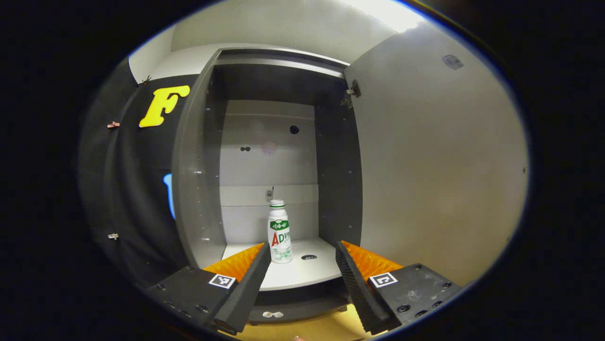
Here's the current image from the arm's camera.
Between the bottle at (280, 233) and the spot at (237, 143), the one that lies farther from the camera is the spot at (237, 143).
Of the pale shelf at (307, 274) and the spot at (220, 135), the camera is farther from the spot at (220, 135).
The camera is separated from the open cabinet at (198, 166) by 268 mm.
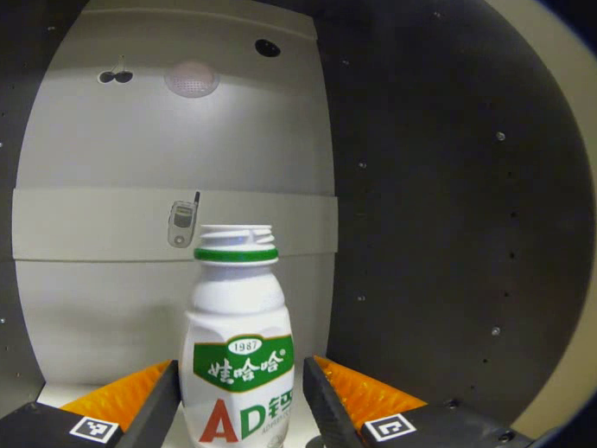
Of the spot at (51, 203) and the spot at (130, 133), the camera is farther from the spot at (130, 133).
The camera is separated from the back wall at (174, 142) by 263 mm.
